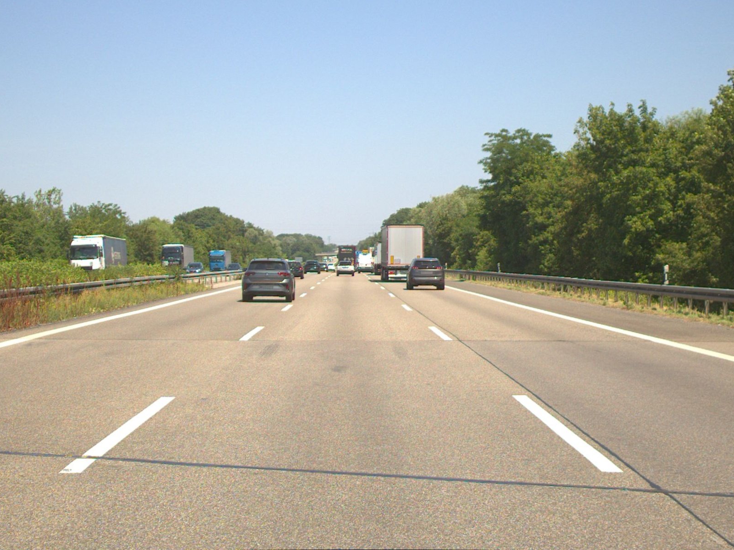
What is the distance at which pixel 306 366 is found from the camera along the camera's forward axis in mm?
20966

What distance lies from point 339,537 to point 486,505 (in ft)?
4.66

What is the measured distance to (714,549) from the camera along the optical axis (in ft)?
26.4

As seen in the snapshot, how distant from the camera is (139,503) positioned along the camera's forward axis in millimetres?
9502

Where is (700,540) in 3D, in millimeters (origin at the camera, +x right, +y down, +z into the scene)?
(1773, 1402, 8358)

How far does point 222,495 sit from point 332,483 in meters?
0.80

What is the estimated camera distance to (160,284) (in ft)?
187

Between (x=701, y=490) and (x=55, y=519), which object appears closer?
(x=55, y=519)

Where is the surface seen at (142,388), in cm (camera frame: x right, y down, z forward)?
(-248, 125, 1733)

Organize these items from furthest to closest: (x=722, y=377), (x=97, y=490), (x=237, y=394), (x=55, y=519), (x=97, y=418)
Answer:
(x=722, y=377), (x=237, y=394), (x=97, y=418), (x=97, y=490), (x=55, y=519)

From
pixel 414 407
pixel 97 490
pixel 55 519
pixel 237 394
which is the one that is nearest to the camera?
pixel 55 519

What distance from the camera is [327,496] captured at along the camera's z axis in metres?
9.75

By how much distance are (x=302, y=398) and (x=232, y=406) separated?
44.3 inches

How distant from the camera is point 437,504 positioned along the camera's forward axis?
31.4ft

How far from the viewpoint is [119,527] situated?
8629 mm

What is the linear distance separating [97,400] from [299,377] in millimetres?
3625

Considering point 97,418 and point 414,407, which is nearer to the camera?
point 97,418

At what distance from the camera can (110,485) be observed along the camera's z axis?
1006 centimetres

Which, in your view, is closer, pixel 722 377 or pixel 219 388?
pixel 219 388

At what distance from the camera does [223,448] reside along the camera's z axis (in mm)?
12038

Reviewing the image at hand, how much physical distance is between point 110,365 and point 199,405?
18.4 ft

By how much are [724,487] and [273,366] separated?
37.4 feet

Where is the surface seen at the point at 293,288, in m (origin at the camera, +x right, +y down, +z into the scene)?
(-2.49, 0.43, 53.25)
